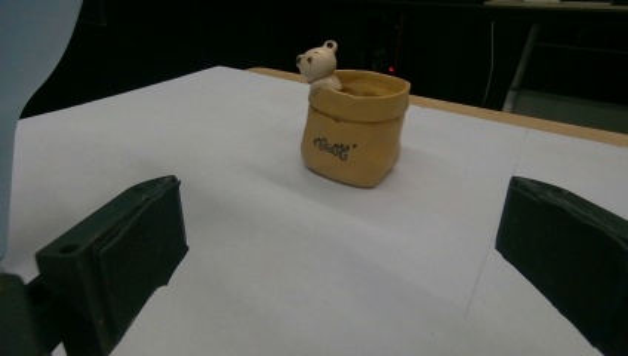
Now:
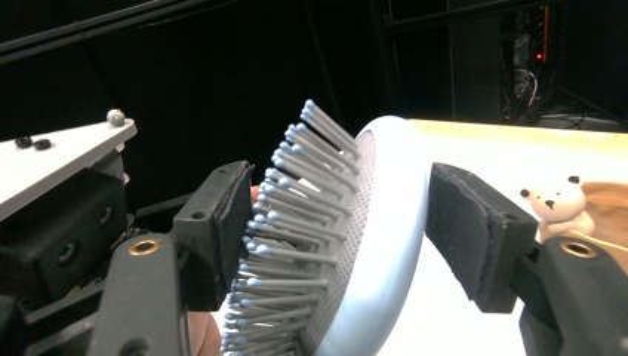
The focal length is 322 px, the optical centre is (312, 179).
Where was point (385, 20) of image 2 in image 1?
out of view
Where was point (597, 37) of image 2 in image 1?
[427, 62]
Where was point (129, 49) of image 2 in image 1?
out of view
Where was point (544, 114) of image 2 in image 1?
hidden
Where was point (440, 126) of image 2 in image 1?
[285, 74]
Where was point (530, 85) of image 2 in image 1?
hidden
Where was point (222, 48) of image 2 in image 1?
out of view
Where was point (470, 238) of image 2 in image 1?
on the gripper
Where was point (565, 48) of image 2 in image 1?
[408, 66]
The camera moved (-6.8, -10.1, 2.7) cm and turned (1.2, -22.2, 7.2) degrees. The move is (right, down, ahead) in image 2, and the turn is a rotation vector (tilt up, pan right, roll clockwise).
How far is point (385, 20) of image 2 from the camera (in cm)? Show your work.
Match in image 1: out of view, so can't triangulate
Estimated depth ≈ 134.0 cm
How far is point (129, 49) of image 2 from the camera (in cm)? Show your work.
Match in image 1: out of view, so can't triangulate
Estimated depth ≈ 94.0 cm
